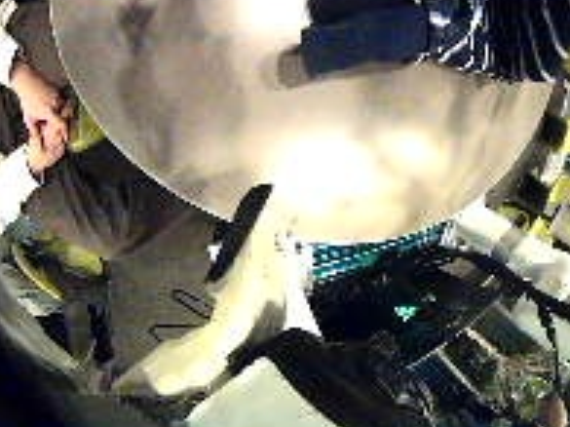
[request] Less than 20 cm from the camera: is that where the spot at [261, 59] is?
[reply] Yes.
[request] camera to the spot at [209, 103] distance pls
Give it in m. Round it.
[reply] Approx. 0.15 m.
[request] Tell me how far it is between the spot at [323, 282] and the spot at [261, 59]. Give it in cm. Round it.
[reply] Approx. 37 cm.
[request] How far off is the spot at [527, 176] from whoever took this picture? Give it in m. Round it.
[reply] Approx. 1.83 m.
